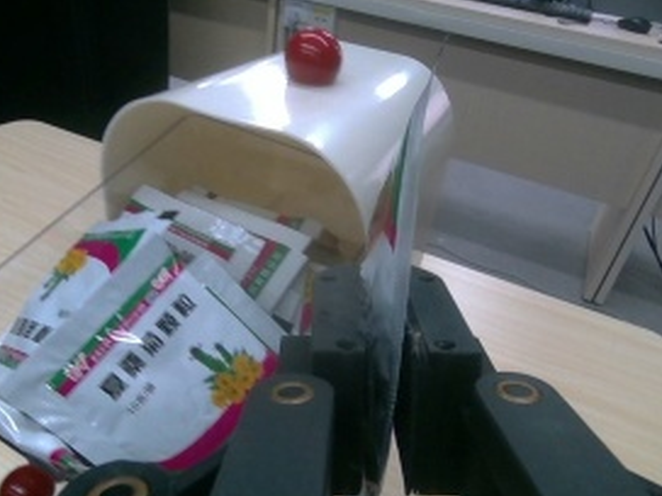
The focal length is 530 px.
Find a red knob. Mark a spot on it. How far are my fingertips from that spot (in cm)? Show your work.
Where the fingertips would meet: pixel (364, 300), depth ≈ 11.2 cm
Red knob: pixel (315, 54), depth ≈ 23.9 cm
Forward = object depth - fingertip depth = 23.9 - 11.2 = 12.7 cm
Right of the fingertips ≈ -1.2 cm
Down from the fingertips ≈ -10.4 cm
Straight-line distance = sqrt(forward^2 + right^2 + down^2) = sqrt(12.7^2 + (-1.2)^2 + (-10.4)^2) = 16.5 cm
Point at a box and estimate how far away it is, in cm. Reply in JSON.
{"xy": [295, 134], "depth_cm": 18.7}
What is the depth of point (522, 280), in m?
1.645
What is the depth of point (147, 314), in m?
0.177
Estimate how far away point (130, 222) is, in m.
0.211
